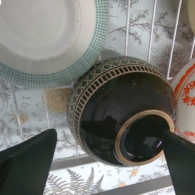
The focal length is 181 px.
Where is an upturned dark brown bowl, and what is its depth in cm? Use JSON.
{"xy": [118, 108], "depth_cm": 13.2}
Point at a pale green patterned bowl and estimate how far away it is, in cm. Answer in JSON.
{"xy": [36, 37], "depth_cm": 9.5}
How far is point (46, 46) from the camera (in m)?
0.099
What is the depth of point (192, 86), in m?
0.183
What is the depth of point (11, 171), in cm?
8.3
